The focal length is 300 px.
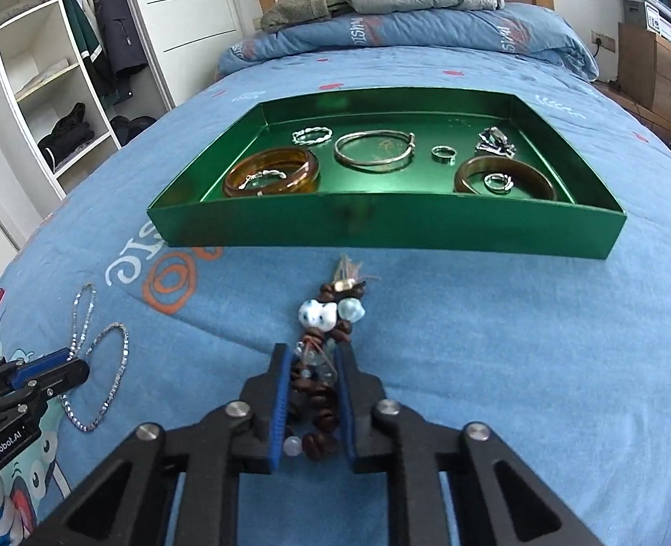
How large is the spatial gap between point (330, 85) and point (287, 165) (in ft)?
1.043

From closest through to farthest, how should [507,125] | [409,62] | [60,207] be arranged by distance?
1. [507,125]
2. [60,207]
3. [409,62]

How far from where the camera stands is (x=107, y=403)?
0.382ft

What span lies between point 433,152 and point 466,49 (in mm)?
924

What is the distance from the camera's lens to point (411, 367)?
111 mm

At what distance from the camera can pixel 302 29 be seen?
34.19 inches

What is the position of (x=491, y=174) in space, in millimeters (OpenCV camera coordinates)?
(112, -69, 184)

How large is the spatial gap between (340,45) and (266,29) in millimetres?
322

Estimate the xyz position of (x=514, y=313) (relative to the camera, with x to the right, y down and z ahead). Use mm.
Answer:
(82, 18, 118)

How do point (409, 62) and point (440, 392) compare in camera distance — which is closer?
point (440, 392)

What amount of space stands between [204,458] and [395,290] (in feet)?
0.352

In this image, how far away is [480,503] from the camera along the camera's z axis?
4.4 centimetres

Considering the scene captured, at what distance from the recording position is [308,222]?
0.155 metres

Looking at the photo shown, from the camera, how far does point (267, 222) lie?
159mm

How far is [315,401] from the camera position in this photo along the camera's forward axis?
103mm

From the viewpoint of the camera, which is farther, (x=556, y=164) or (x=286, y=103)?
(x=286, y=103)

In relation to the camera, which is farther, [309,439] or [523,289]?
[523,289]

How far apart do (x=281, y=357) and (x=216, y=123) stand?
437 mm

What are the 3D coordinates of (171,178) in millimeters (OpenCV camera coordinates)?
(-183, -108, 286)

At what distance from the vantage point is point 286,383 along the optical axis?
0.094 metres

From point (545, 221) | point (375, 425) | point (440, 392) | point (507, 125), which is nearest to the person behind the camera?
point (375, 425)

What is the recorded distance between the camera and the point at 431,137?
0.242 metres

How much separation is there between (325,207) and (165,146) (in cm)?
41.7
